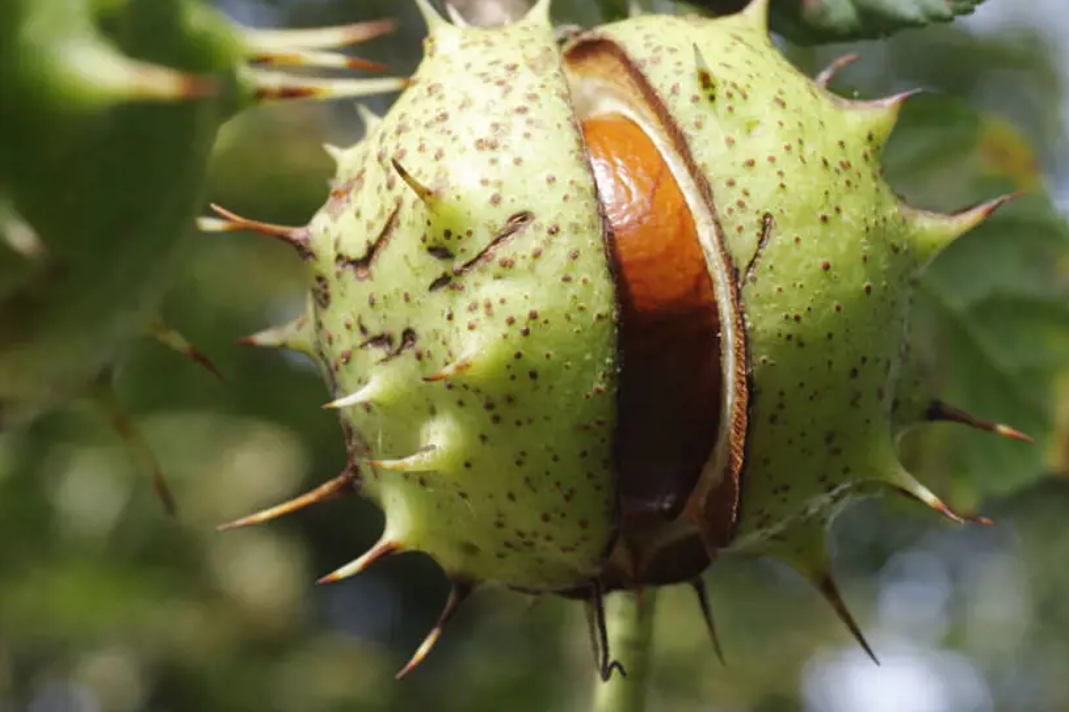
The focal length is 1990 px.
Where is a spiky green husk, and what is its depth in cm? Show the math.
Pixel: (534, 300)
Edges: (259, 340), (987, 209)
Size in pixels = sqrt((987 - 259)^2 + (340 - 209)^2) = 740 px
Actual size ≈ 5.7 cm
Depth = focal length * actual size / size in pixels = 1990 * 5.7 / 740 = 15.3 cm
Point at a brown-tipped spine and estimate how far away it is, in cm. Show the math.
Pixel: (299, 501)
Edges: (219, 530), (357, 477)
Size in pixels = sqrt((357 - 219)^2 + (530 - 477)^2) = 148 px
Actual size ≈ 1.2 cm
Depth = focal length * actual size / size in pixels = 1990 * 1.2 / 148 = 16.1 cm
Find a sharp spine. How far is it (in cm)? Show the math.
Pixel: (314, 85)
Edges: (245, 83), (409, 84)
Size in pixels = sqrt((409 - 245)^2 + (84 - 83)^2) = 164 px
Actual size ≈ 1.2 cm
Depth = focal length * actual size / size in pixels = 1990 * 1.2 / 164 = 14.6 cm
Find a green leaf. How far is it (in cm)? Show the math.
Pixel: (994, 312)
Edges: (963, 104), (1018, 489)
Size in pixels = sqrt((1018 - 963)^2 + (489 - 104)^2) = 389 px
Actual size ≈ 4.4 cm
Depth = focal length * actual size / size in pixels = 1990 * 4.4 / 389 = 22.5 cm
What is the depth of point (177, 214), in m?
0.13
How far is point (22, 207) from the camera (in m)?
0.13
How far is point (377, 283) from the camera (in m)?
0.15
